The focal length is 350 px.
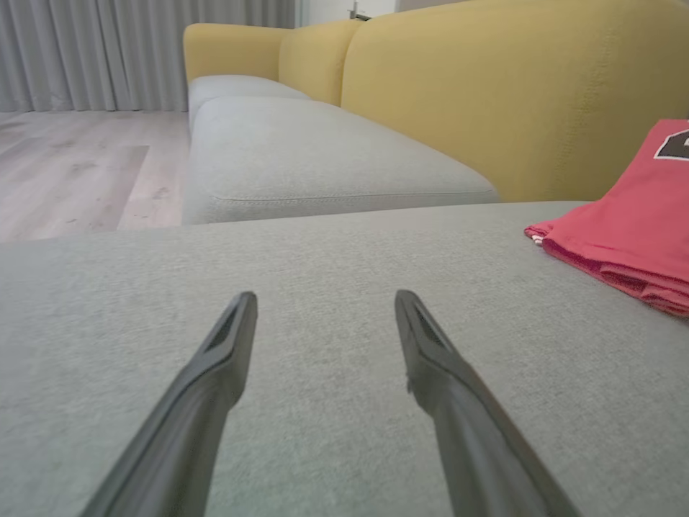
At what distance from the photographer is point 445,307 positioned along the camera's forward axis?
0.218 meters

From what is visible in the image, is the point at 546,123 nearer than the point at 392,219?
No

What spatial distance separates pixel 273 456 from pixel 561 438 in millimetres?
122

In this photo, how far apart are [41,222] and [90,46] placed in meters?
2.560

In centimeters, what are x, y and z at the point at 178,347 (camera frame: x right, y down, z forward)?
(-8.3, 4.5, 16.9)

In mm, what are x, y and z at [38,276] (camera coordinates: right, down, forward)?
(-204, 12, 217)

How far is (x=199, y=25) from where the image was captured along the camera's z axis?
2377 millimetres

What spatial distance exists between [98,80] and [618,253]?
3774mm

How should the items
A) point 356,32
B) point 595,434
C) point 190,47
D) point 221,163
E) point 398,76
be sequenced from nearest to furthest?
1. point 595,434
2. point 221,163
3. point 398,76
4. point 356,32
5. point 190,47

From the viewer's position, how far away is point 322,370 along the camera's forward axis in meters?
0.166

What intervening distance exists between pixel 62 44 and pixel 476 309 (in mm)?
3814

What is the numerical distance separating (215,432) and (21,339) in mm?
168

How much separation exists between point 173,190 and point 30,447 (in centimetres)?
147.8

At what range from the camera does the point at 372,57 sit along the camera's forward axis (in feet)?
4.097

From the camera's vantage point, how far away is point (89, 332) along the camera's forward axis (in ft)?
0.568

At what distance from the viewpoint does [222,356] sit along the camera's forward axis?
7.4cm

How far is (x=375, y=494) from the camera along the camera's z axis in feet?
0.398

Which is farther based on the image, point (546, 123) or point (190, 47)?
point (190, 47)

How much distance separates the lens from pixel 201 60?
2.382 m

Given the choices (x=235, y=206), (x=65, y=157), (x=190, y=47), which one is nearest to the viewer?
(x=235, y=206)

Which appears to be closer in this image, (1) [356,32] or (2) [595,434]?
(2) [595,434]

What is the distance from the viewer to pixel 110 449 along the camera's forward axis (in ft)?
0.400

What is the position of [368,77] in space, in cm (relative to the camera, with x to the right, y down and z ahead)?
(8.6, -64.5, 127.6)
